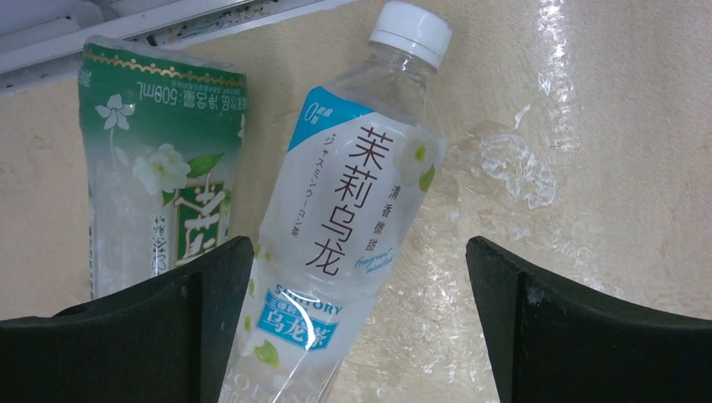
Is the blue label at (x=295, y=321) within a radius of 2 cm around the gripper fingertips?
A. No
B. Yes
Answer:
A.
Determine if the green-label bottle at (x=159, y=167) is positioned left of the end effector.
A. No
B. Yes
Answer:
B.
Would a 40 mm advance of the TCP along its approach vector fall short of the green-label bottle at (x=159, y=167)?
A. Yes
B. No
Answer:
B.
